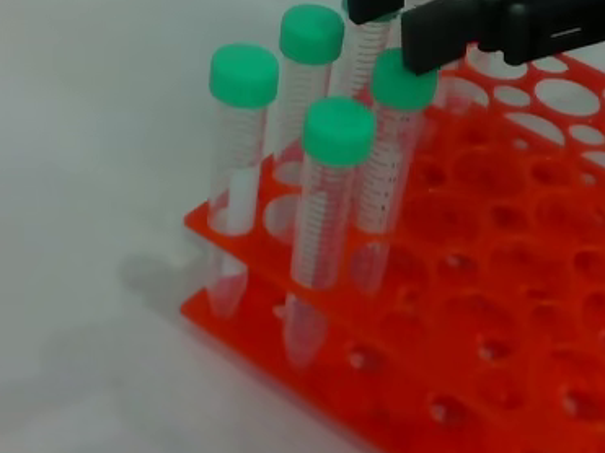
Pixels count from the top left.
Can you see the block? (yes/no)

no

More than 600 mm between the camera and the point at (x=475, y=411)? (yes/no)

no

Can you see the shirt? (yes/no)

no

